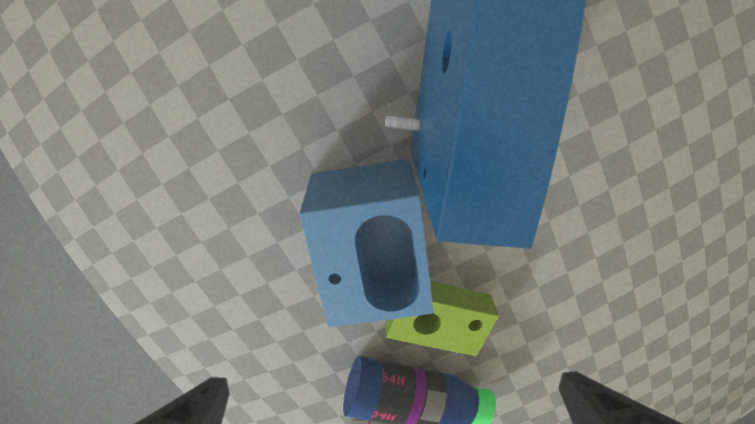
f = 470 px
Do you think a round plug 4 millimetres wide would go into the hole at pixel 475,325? Yes.
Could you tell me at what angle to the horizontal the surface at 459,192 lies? 0 degrees.
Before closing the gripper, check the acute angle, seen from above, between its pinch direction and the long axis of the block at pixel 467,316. 17 degrees.
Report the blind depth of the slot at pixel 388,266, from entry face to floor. 30 millimetres.
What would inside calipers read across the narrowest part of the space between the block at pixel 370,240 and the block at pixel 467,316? 6 millimetres.
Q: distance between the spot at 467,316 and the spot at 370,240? 79 millimetres.
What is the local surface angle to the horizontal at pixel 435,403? 42 degrees.
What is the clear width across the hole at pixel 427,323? 17 millimetres.
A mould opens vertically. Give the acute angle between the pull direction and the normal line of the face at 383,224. 0 degrees.
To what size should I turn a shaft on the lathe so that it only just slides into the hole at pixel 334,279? 6 millimetres.
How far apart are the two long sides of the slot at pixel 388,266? 28 millimetres.
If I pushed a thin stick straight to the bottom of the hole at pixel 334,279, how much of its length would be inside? 6 millimetres.
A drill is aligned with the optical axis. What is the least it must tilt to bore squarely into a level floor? 25 degrees.
